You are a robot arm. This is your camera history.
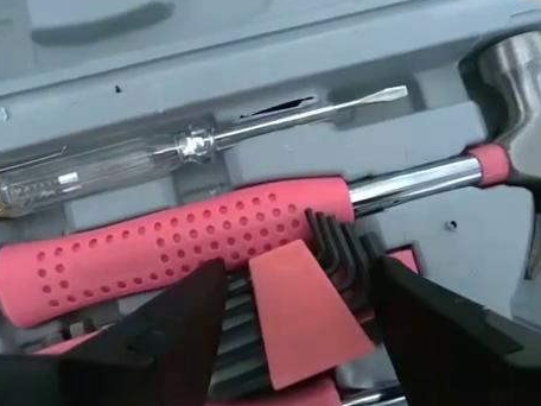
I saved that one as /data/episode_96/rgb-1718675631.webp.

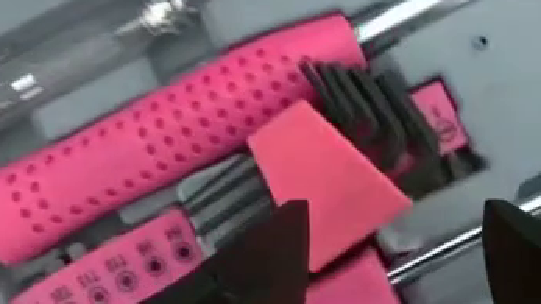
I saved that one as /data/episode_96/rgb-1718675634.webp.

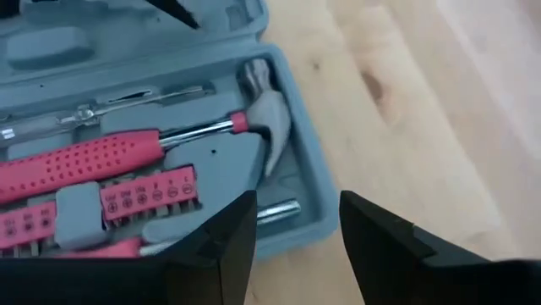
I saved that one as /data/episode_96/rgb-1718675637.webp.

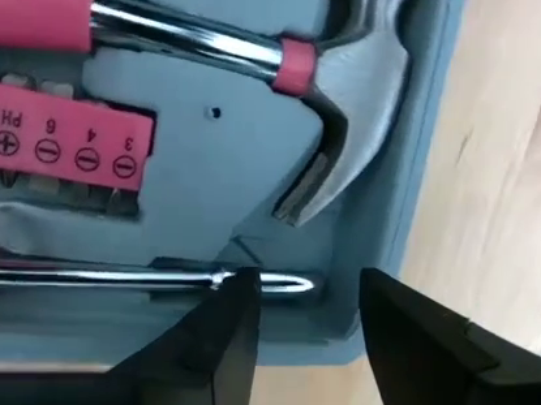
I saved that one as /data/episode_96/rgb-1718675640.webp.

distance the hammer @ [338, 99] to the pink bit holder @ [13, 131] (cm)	7.7
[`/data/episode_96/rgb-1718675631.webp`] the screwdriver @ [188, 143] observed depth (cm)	10.9
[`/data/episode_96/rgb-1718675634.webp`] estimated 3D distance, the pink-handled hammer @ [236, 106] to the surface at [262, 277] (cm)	6.5
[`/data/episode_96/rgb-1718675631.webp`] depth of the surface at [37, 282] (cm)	9.9
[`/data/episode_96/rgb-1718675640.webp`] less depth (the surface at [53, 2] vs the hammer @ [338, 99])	surface at [53, 2]
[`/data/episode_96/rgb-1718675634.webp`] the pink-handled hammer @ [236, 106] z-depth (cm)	13.0
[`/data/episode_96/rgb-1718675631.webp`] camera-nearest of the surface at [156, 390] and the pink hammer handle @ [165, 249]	surface at [156, 390]
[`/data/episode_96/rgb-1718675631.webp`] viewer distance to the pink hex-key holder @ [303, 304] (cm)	9.7
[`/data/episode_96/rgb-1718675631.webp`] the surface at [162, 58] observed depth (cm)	10.6
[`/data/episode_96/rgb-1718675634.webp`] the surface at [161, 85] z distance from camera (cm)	14.1
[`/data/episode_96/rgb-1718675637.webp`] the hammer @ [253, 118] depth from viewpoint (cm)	16.1
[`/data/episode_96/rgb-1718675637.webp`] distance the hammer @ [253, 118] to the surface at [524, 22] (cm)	23.9
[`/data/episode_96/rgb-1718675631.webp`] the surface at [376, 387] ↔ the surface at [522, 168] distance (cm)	7.6
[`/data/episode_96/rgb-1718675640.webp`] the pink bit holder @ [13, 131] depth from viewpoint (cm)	9.2
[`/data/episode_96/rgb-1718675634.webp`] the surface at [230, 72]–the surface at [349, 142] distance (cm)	3.6
